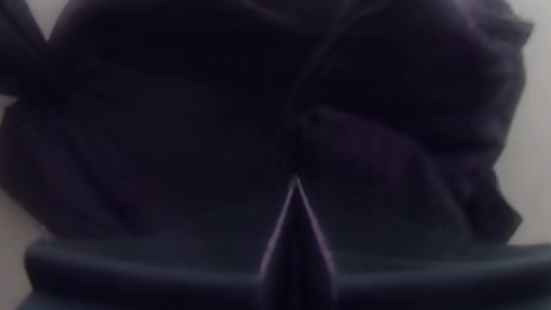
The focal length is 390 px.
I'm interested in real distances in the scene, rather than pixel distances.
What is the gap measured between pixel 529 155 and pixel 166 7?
212 millimetres

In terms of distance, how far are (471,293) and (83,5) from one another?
0.696ft

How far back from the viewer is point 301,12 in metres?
0.17

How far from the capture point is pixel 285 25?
17.2 centimetres

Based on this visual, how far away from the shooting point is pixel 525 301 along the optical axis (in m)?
0.04

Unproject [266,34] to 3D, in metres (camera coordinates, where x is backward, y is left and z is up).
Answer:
(-0.175, 0.005, 0.056)

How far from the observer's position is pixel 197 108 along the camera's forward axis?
0.19m

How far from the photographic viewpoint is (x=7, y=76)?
178 millimetres

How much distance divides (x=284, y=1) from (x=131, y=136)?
0.11 meters

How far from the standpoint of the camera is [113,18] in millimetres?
182

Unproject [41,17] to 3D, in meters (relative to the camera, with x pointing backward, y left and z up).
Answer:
(-0.231, 0.173, 0.091)

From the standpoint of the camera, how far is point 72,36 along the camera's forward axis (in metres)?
0.19

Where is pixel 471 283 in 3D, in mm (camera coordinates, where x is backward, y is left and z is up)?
(-40, -22, -16)

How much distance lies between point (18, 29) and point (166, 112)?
0.327ft

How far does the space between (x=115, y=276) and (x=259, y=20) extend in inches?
6.01

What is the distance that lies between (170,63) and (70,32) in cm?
6.4

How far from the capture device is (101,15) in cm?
18.1

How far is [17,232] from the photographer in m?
0.21
